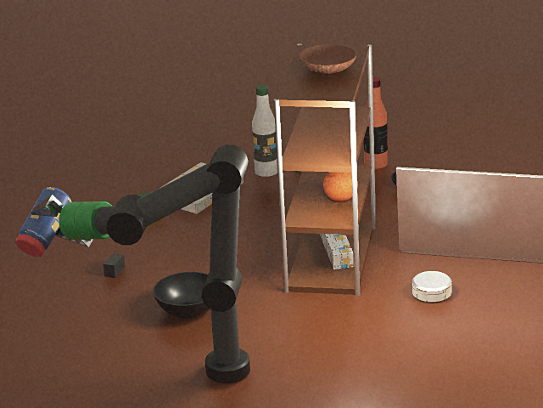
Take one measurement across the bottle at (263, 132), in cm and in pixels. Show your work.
True size ~ 23.8 cm
Edge pixels: (261, 85), (266, 176)
Apparent size = sqrt((266 - 261)**2 + (176 - 85)**2) = 91 px
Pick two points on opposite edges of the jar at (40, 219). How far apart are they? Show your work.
True size ~ 6.1 cm
Edge pixels: (30, 214), (57, 229)
Apparent size = sqrt((57 - 30)**2 + (229 - 214)**2) = 31 px
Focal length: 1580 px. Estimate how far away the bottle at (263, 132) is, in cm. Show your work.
Depth = focal length * true size / apparent size = 1580 * 23.8 / 91 = 413.2 cm
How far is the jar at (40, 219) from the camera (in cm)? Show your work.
Depth = focal length * true size / apparent size = 1580 * 6.1 / 31 = 310.9 cm
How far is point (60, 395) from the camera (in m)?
3.148
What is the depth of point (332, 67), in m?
3.337
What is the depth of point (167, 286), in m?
3.446
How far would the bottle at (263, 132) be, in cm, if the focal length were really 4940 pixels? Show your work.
Depth = focal length * true size / apparent size = 4940 * 23.8 / 91 = 1292.0 cm
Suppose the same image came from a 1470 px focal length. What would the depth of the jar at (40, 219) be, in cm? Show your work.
Depth = focal length * true size / apparent size = 1470 * 6.1 / 31 = 289.3 cm
